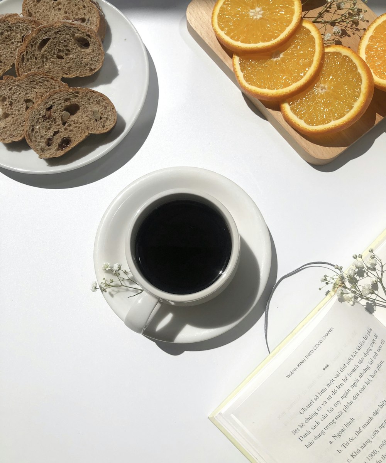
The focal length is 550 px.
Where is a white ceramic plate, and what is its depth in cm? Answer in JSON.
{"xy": [238, 287], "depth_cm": 45.6}
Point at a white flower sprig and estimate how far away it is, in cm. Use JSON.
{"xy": [116, 282], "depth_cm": 45.6}
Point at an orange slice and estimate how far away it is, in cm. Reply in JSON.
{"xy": [332, 95], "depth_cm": 49.3}
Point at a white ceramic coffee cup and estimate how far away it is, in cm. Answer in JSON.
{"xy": [154, 292], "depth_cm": 40.2}
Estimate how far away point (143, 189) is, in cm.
45.8
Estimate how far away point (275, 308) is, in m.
0.51
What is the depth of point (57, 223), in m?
0.53
